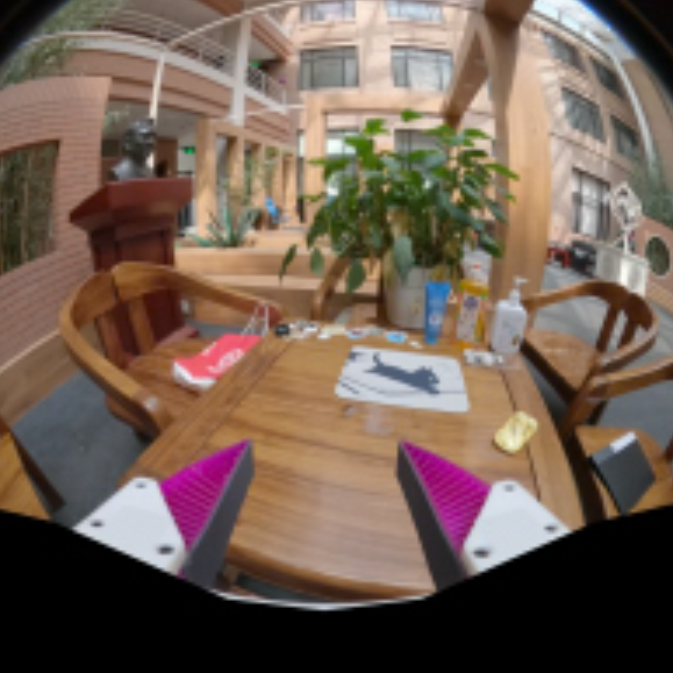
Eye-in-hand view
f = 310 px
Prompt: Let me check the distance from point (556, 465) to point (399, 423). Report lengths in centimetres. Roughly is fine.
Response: 30

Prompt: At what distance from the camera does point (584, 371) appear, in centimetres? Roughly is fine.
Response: 92

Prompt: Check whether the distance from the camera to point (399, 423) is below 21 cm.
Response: no

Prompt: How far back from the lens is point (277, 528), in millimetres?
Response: 308

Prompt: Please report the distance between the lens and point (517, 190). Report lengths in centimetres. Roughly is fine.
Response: 138

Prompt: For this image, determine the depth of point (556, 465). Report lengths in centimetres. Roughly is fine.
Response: 37

